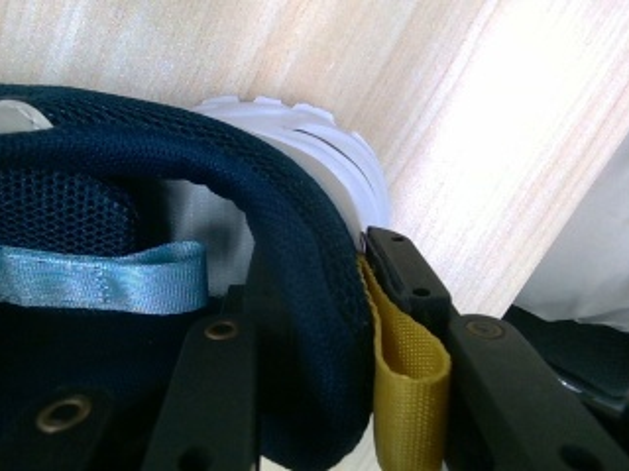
- Say whether pixel (421,369) sits closer to the lens than the shoe at (118,324) does. Write 1 for yes and 0 for no.
= 1
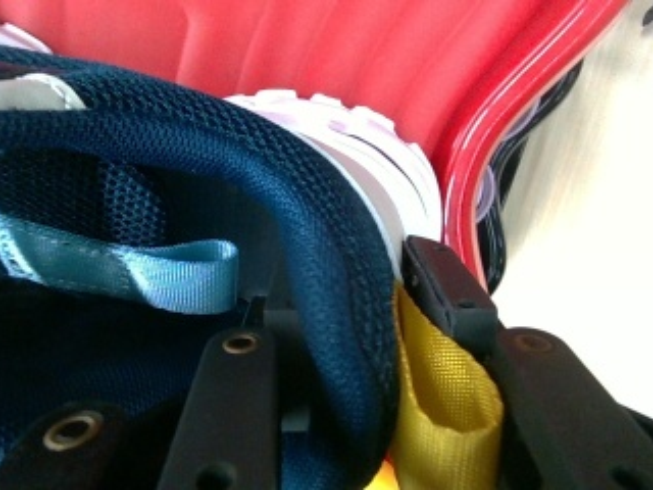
- Say whether pixel (392,90) sits closer to the lens than pixel (590,288) does. Write 1 for yes and 0 for no.
= 1
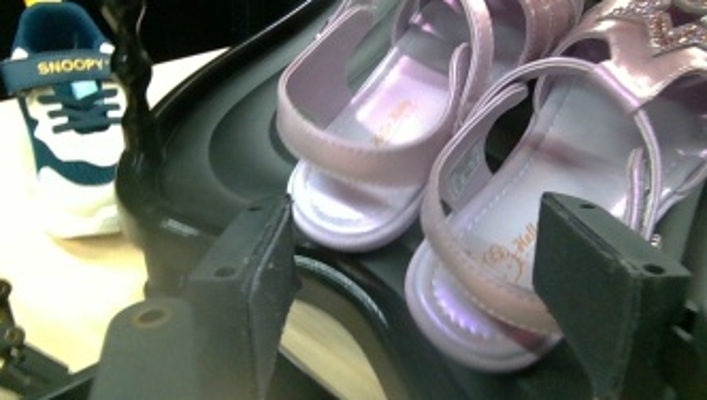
- Say whether pixel (107,13) sits closer to the lens than the navy sneaker at (73,126) does. Write 1 for yes and 0 for no.
= 1
